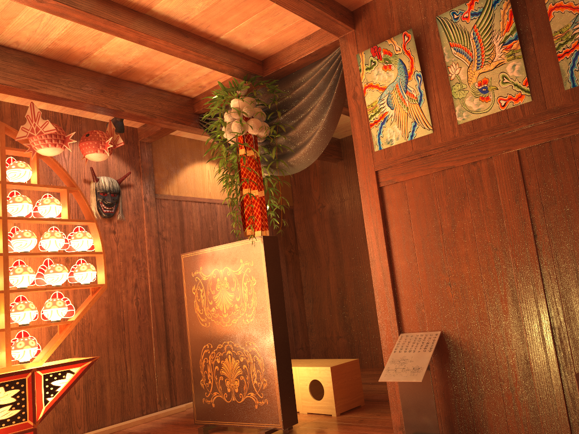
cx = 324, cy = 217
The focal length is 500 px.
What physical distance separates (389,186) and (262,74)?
1346 mm

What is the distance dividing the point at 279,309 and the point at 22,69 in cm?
217

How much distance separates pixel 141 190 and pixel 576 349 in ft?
12.0

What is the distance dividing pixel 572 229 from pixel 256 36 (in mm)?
2224

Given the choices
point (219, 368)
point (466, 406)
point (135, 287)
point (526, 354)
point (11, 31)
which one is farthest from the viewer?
point (135, 287)

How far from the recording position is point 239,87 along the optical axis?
339cm

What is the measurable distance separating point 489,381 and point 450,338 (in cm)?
28

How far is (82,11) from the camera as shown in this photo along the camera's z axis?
2.56 m

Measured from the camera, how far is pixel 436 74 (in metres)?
2.73

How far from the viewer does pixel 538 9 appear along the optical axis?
2.41 meters

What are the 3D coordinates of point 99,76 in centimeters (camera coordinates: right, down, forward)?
(-156, -98, 346)

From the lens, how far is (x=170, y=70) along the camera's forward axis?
357cm

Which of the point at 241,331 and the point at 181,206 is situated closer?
the point at 241,331

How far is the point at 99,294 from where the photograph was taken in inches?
133

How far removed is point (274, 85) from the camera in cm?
367

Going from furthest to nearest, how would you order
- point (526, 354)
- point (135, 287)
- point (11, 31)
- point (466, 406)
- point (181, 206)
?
point (181, 206) > point (135, 287) > point (11, 31) > point (466, 406) > point (526, 354)

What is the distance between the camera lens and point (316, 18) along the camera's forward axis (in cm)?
290

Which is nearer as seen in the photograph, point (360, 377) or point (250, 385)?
point (250, 385)

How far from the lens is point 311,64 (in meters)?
3.46

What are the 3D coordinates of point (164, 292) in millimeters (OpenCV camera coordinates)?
(-1430, 674, 4462)

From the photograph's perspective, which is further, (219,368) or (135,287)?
(135,287)

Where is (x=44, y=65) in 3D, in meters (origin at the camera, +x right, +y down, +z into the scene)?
(-1.78, -0.96, 3.18)

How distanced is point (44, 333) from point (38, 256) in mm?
803
